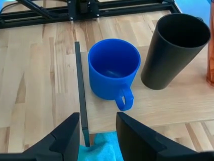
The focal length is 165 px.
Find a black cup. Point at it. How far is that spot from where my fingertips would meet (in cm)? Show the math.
Where the fingertips would meet: pixel (100, 119), depth ≈ 10.9 cm
Black cup: pixel (174, 50), depth ≈ 23.5 cm
Ahead = object depth − fingertip depth = 23.5 − 10.9 = 12.6 cm
Right of the fingertips ≈ 12.0 cm
Down from the fingertips ≈ -7.7 cm
Total distance = √(ahead² + right² + down²) = √(12.6² + 12.0² + (-7.7)²) = 19.0 cm
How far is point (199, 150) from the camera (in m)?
0.418
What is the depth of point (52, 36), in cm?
64.5
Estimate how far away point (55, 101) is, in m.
0.506
